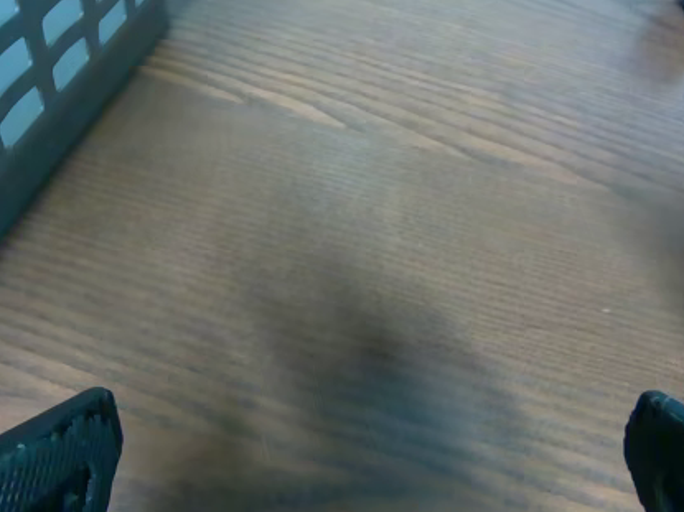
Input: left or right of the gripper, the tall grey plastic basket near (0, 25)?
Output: Left.
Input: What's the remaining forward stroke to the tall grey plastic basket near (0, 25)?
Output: Around 11.3 cm.
